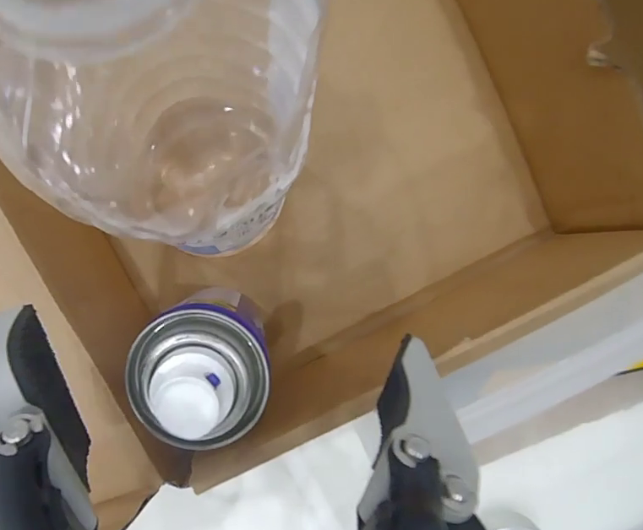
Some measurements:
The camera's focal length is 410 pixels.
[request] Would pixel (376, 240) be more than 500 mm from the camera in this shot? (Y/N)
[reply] N
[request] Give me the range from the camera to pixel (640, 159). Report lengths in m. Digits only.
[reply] 0.174
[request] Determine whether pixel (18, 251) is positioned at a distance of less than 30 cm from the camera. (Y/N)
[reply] Y
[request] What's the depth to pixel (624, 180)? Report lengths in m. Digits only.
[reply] 0.183
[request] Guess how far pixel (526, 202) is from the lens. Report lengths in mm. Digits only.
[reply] 228
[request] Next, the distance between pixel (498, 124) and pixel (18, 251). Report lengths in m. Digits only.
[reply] 0.222
